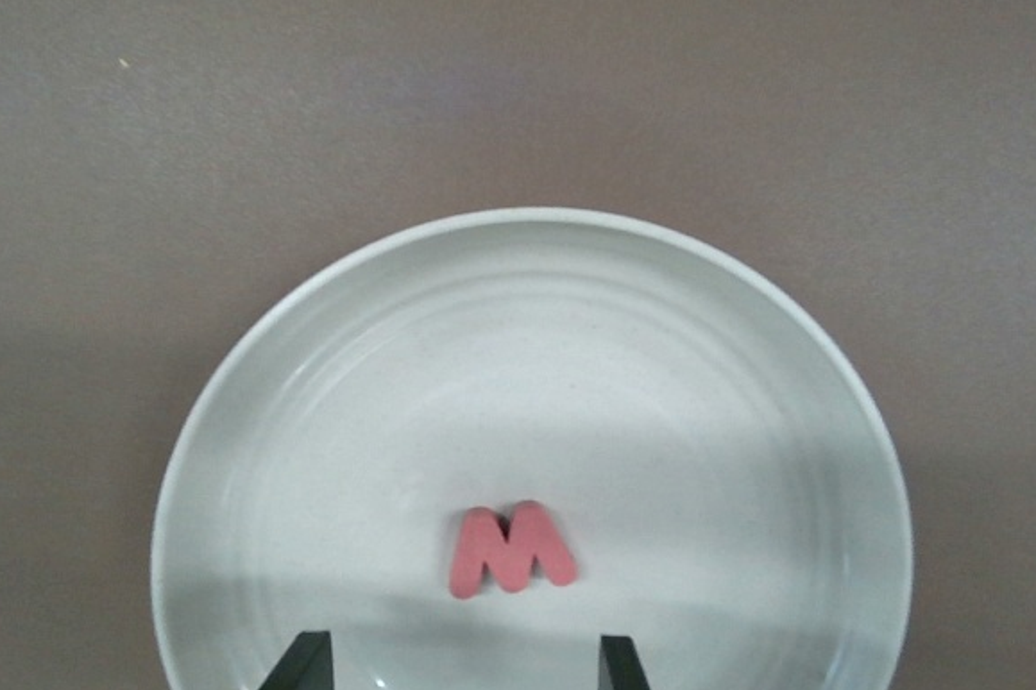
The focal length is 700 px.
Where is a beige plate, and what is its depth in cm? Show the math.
Position in the image: (528, 342)
Endpoints: (154, 526), (909, 526)
Size in the image = 909 - 154 = 755 px
Physical size ≈ 19.6 cm
Distance = focal length × physical size / size in the image = 700 × 19.6 / 755 = 18.2 cm
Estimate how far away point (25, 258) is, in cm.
18.8
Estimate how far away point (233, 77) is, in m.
0.18
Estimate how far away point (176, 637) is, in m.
0.18
